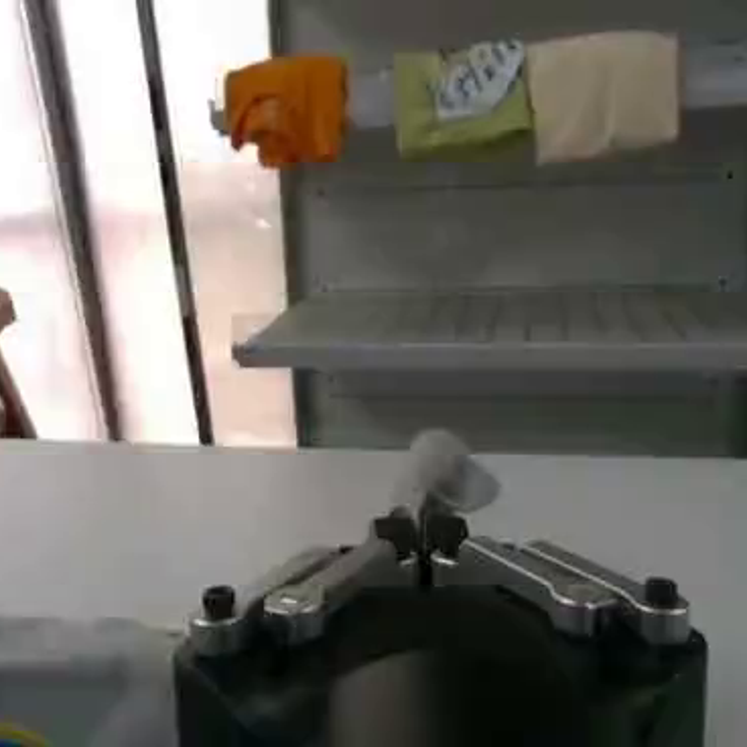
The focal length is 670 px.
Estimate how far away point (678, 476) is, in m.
0.47
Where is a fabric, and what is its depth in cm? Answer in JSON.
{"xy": [459, 92], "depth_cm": 92.8}
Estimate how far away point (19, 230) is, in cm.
185.0
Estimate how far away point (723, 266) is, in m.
1.28
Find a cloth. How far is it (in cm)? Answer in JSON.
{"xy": [603, 76], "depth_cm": 89.0}
